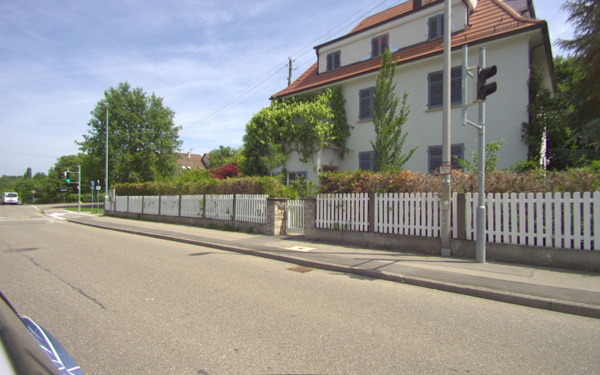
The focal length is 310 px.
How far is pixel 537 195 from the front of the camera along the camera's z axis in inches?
236

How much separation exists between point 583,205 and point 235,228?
9946 millimetres

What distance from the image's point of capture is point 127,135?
38.3 metres

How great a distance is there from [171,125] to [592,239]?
137 feet

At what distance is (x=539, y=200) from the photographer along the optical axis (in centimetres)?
592

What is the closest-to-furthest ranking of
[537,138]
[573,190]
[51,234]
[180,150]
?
[573,190] < [537,138] < [51,234] < [180,150]

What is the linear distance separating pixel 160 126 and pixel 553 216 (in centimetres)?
4043

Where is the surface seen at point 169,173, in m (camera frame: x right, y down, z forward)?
(-16.07, -1.60, 39.88)

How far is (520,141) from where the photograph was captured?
36.1 ft

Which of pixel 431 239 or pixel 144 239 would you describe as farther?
pixel 144 239

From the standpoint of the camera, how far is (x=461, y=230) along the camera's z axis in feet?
22.3

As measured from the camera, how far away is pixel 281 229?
426 inches

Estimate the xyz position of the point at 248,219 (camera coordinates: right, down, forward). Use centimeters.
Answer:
(-175, 121, 1163)

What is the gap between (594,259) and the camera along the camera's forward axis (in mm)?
5369

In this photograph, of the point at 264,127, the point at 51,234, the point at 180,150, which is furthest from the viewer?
the point at 180,150

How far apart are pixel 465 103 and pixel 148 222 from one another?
16667mm

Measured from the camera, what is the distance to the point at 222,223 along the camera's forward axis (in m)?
12.7

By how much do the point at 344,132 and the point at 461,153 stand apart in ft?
18.1

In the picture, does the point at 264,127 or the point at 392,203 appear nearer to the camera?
the point at 392,203

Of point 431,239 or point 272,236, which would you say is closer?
point 431,239

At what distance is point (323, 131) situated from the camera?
1423cm

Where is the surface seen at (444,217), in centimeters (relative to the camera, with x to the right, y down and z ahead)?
(338, 69, 704)

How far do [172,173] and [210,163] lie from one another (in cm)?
2224
